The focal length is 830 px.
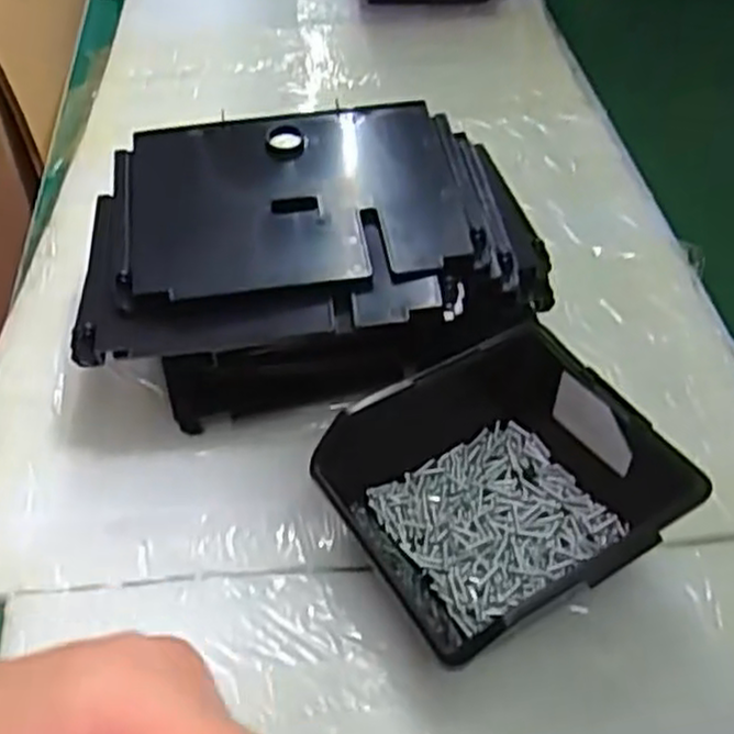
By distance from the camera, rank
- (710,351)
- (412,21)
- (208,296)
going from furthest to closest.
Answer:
1. (412,21)
2. (710,351)
3. (208,296)

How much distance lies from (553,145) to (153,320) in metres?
0.372

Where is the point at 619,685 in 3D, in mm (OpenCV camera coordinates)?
(107, 135, 355)

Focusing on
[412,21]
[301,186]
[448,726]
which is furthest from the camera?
[412,21]

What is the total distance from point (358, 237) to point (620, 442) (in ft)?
0.518

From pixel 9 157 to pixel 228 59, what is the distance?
0.197m

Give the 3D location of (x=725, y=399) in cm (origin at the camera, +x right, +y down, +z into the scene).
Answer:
(19.7, 1.8, 45.8)

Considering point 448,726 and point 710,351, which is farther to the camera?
point 710,351

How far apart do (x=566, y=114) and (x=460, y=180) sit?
0.259 m

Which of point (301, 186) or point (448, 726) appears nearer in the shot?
point (448, 726)

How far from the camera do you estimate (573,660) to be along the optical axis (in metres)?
0.360

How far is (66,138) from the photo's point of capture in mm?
666

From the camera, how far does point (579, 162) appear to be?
0.617 meters

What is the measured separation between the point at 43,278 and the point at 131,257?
17.0 centimetres

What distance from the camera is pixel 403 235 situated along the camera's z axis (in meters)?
0.402

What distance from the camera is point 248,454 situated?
0.435 metres

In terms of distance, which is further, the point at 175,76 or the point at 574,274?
the point at 175,76

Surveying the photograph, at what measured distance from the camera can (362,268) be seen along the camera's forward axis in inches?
15.61

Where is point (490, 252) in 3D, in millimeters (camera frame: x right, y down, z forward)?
(62, -58, 420)

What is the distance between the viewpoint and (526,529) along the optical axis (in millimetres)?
396

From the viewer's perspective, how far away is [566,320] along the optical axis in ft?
1.665

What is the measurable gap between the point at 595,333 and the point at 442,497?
0.161m

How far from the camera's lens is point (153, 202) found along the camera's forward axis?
1.445 ft
